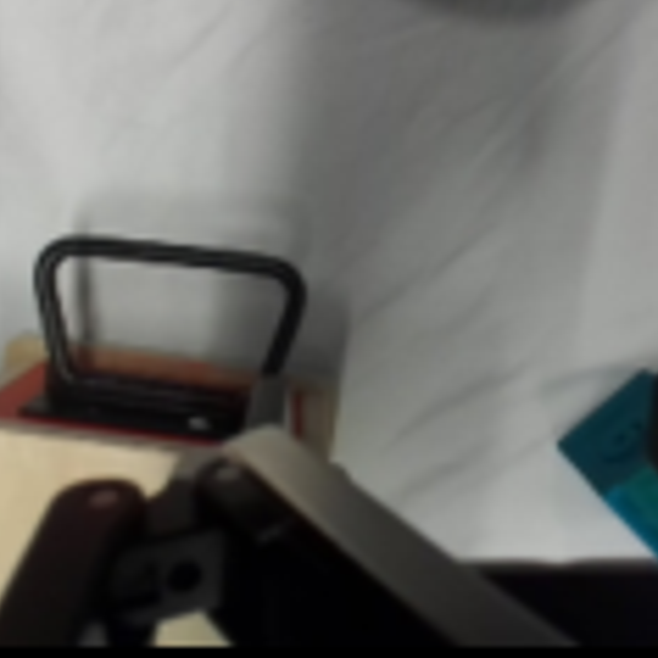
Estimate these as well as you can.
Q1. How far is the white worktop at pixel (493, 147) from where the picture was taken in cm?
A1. ~30.1cm

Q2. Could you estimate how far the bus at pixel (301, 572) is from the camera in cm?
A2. No bus in this image

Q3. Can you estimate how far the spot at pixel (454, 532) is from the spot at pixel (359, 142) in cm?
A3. ~20.0cm

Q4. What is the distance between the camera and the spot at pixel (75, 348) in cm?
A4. ~31.6cm

